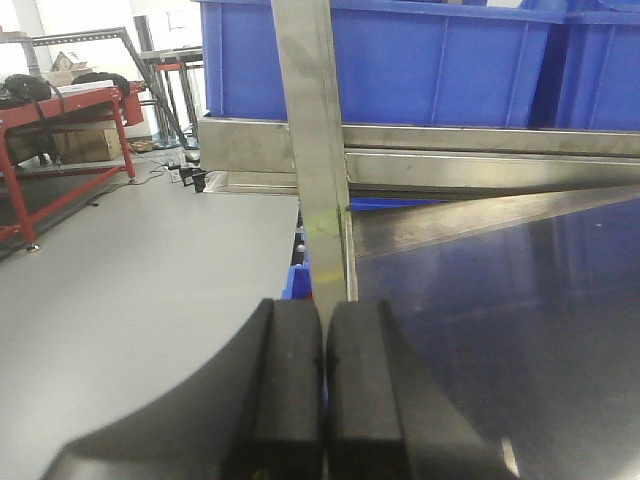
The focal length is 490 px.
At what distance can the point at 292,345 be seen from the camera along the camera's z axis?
9.7 centimetres

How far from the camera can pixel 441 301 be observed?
1.320 feet

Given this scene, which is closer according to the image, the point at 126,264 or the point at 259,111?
the point at 259,111

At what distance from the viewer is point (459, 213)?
0.584m

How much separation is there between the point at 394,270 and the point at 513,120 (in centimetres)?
33.2

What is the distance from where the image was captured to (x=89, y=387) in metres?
1.451

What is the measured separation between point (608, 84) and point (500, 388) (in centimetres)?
51.7

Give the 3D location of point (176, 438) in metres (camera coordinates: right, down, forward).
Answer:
(-0.017, 0.029, 0.065)

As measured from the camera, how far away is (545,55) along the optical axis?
67.6cm

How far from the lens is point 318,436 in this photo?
0.250 feet

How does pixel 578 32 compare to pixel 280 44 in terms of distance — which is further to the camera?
pixel 578 32

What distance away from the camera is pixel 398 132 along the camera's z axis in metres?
0.640

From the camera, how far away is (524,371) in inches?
12.45

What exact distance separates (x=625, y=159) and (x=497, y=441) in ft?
1.678

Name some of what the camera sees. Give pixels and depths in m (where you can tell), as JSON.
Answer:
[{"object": "steel shelf post", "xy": [318, 170], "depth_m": 0.607}, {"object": "red workbench", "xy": [72, 103]}]

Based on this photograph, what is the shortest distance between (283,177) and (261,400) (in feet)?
1.895

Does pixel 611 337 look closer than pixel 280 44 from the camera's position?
Yes

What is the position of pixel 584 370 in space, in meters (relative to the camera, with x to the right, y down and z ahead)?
(0.170, 0.094, 0.306)
